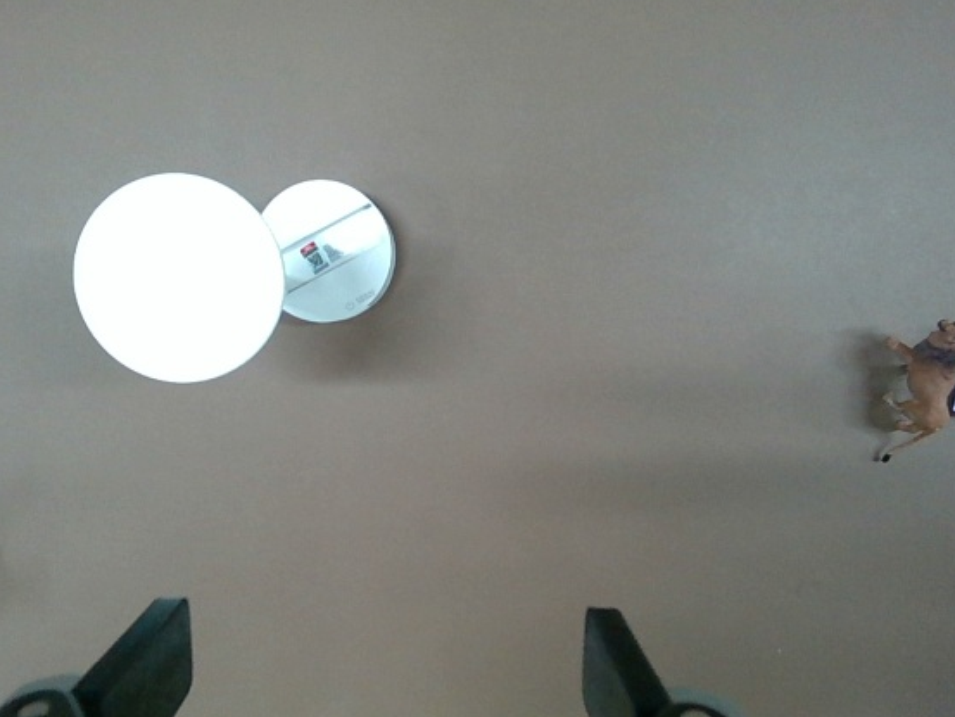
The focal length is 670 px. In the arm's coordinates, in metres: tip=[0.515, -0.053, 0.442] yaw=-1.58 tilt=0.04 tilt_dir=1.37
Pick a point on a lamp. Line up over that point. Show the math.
Lamp: at (185, 277)
Going straight down, the gripper lands at: (436, 421)
Gap right in the image: about -0.133 m
Gap up in the image: about 0.112 m
Image right, in the arm's axes = (cos(yaw), sin(yaw)) = (cos(-1.58), sin(-1.58)) = (-0.009, -1.000)
Image up, in the arm's axes = (-sin(yaw), cos(yaw)) = (1.000, -0.009)
Move = gap right * image right + gap up * image up = -0.133 * (-0.009, -1.000) + 0.112 * (1.000, -0.009) = (0.113, 0.132) m
New position = tip + move = (0.515, -0.053) + (0.113, 0.132) = (0.628, 0.079) m
Distance to move = sqrt(0.113^2 + 0.132^2) = 0.174 m
Lined up before the move (within 0.02 m)? 0.174 >= 0.02, so no
